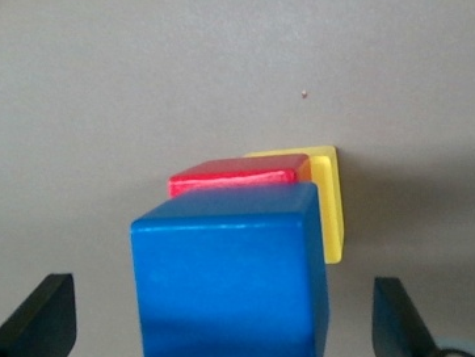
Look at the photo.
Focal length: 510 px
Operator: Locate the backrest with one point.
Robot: not in view
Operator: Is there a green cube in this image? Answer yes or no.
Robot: no
